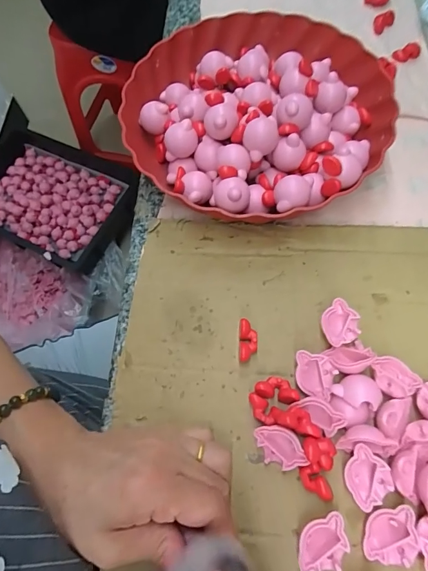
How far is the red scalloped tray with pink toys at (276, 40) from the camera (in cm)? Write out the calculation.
Endpoints: (118, 116), (398, 116)
Actual size ≈ 26.7 cm
Size in pixels = 398 − 118 = 280 px
Focal length ≈ 380 px
Depth = focal length × actual size ÷ size in pixels = 380 × 26.7 ÷ 280 = 36.2 cm
